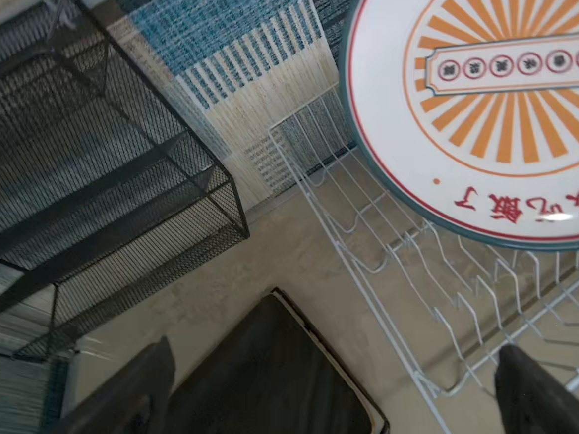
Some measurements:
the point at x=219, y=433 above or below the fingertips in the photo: below
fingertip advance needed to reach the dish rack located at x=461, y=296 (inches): 9.0
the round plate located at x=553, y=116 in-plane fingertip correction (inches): right 4.8; up 1.3
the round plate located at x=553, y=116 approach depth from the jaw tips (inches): 4.3
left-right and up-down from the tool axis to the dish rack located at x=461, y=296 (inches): right 6.2; down 8.2
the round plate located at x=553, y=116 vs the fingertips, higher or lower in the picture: higher
